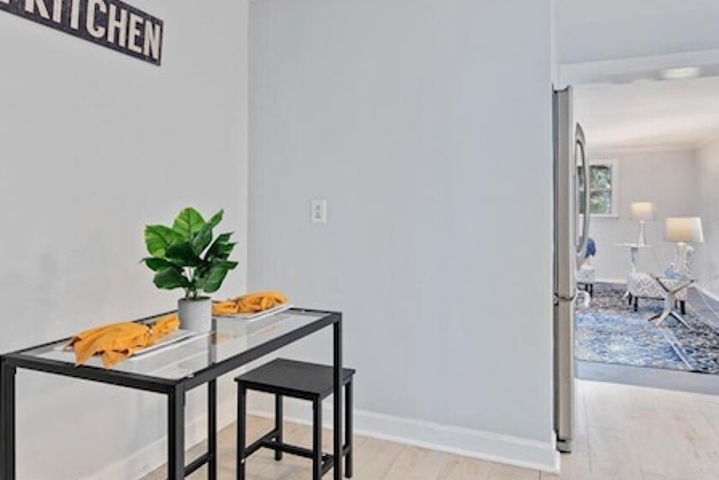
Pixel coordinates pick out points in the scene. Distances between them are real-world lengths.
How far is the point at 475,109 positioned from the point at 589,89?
2.98m

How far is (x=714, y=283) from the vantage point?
6.96m

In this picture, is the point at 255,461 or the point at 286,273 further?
the point at 286,273

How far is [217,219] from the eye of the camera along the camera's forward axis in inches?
64.0

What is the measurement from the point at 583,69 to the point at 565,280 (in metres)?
1.44

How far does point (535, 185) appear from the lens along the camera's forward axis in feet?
7.55

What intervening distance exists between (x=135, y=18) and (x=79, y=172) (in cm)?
72

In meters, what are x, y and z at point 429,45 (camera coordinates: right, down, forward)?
(0.36, -0.98, 2.46)

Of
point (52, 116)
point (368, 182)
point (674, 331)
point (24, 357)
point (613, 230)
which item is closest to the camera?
point (24, 357)

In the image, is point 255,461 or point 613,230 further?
point 613,230

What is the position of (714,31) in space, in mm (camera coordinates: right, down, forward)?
(2055, -1206, 2723)

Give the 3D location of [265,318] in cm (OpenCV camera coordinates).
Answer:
(-34, 28, 187)

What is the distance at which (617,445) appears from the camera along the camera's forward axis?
2547 mm

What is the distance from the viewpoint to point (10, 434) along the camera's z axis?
1414 millimetres

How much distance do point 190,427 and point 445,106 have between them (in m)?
2.02

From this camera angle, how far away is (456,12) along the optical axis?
94.3 inches

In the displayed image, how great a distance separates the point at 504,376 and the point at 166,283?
160 cm

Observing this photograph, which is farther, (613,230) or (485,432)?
(613,230)

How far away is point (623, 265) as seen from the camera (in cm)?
854

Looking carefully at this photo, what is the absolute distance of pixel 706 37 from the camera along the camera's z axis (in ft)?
8.99

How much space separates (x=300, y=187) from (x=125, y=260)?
38.7 inches

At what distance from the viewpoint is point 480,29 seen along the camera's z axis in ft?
7.72

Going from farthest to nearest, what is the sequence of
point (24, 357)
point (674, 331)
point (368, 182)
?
point (674, 331) > point (368, 182) > point (24, 357)
